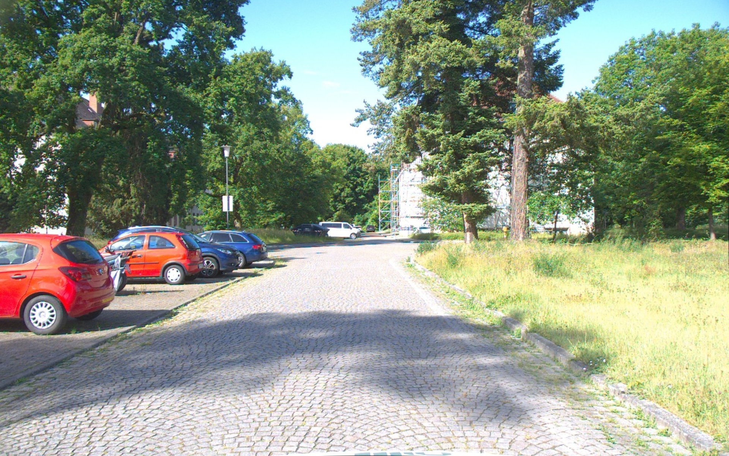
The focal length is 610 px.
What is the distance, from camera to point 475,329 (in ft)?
30.2

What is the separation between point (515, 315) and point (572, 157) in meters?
21.2

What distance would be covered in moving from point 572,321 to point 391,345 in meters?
2.66

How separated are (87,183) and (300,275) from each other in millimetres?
22536

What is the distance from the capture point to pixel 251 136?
238ft

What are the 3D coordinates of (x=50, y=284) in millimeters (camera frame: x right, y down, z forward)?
(-4895, 877, 9381)

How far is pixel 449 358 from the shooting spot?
23.6 feet

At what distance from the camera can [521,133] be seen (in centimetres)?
2921

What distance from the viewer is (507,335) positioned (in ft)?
29.6

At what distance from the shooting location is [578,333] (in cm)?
797

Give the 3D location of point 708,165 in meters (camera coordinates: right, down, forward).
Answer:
(20.62, -3.38, 37.40)

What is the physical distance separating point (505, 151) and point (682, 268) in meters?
20.6

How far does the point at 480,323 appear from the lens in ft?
32.8

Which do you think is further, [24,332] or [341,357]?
[24,332]

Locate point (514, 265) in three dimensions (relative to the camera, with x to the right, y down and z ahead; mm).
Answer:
(4025, 1087, 17105)

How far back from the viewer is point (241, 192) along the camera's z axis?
239ft

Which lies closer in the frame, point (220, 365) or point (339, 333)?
point (220, 365)

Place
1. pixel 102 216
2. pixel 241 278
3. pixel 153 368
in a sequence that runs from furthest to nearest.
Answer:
pixel 102 216 > pixel 241 278 > pixel 153 368

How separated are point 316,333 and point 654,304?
5.71 metres

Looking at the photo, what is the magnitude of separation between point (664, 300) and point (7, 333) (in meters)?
11.0

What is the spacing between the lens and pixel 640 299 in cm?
1102

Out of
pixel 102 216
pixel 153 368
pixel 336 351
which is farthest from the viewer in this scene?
pixel 102 216
